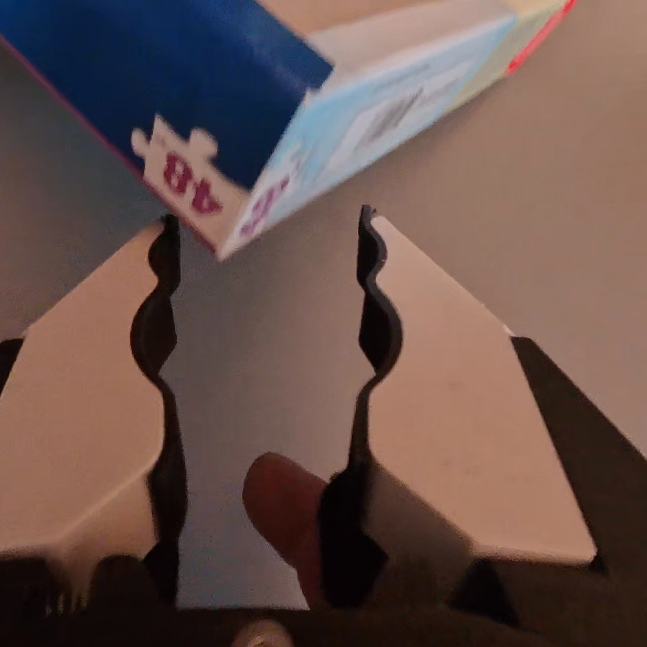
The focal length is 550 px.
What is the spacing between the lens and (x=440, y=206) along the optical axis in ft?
0.72

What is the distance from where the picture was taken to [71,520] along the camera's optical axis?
0.06m

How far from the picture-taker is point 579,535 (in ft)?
0.23

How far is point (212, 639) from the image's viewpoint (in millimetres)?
53

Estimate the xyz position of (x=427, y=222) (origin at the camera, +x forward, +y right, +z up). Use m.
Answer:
(0.217, 0.039, 0.040)

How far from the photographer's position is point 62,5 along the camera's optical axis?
0.10 meters

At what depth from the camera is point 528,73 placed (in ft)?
0.83

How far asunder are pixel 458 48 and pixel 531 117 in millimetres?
119

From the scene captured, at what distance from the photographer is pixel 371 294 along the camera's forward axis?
0.344 feet

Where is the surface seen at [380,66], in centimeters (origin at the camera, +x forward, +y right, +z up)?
(10.7, 1.1, 5.2)

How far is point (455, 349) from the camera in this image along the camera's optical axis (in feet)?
0.31

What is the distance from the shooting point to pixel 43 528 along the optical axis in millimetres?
63

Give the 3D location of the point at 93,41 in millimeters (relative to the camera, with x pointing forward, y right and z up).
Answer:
(105, -48, 58)
